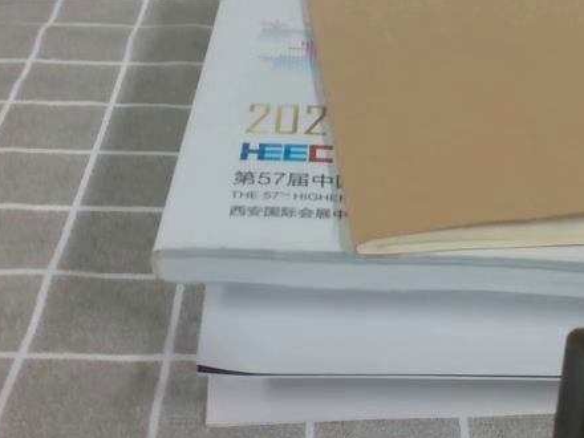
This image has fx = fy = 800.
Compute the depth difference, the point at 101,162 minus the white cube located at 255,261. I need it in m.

Can't see any white cube.

Tell me the distance from the camera to the point at 359,377. I need it in m.

0.244

Looking at this photo, what's the depth of the stacked booklets located at 430,288? I need it in m.

0.247

How far away from the viewer does the point at 293,151 sit? I need it in m.

0.282

